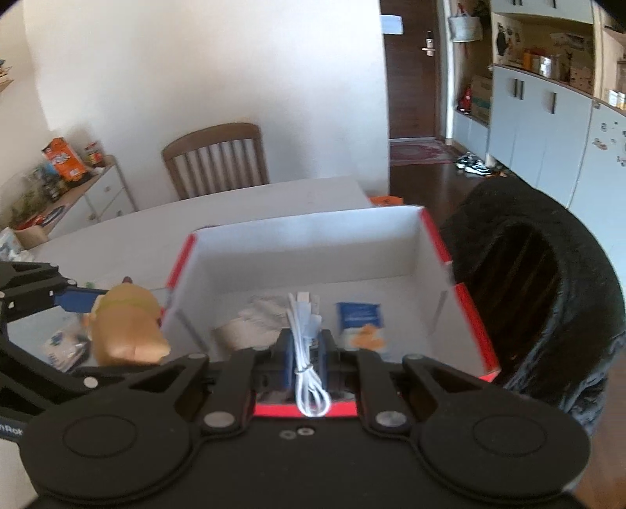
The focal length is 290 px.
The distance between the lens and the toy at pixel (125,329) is 12.4 centimeters.
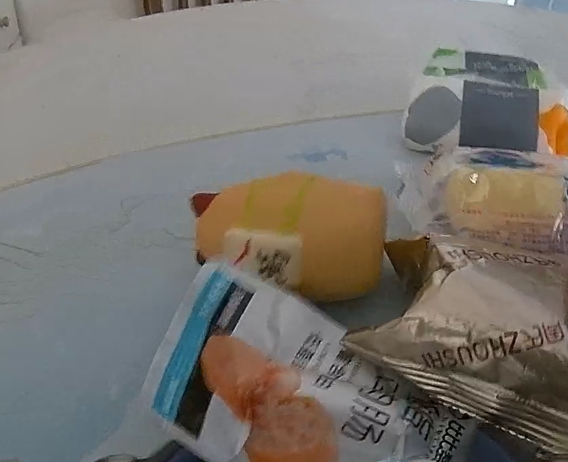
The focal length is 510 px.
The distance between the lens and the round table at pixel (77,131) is 32.6 centimeters.
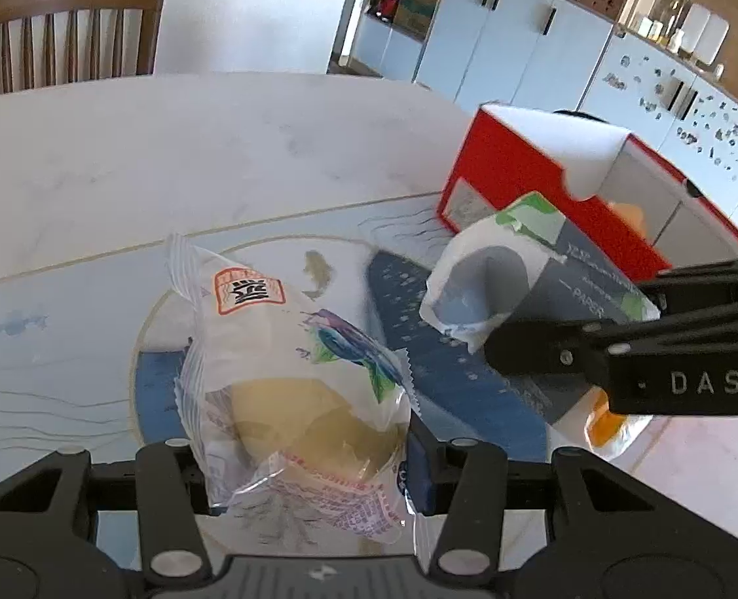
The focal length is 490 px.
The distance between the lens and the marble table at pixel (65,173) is 31.9 centimeters.
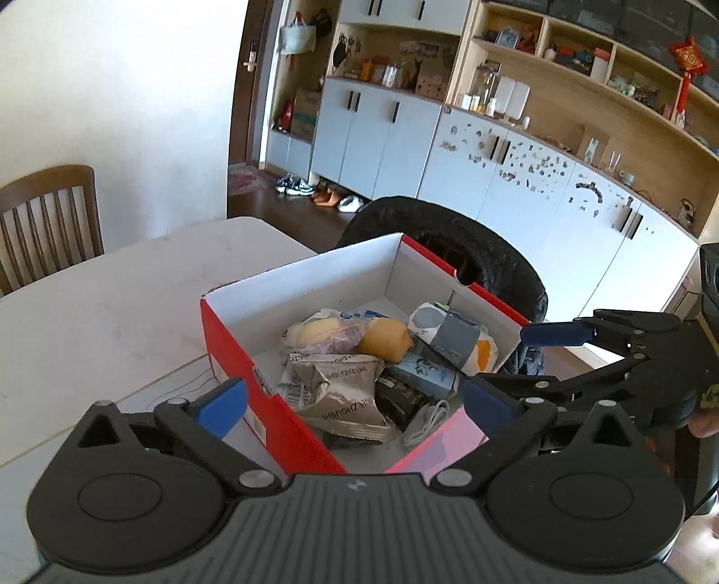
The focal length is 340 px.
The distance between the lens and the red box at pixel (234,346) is 24.1 centimeters.
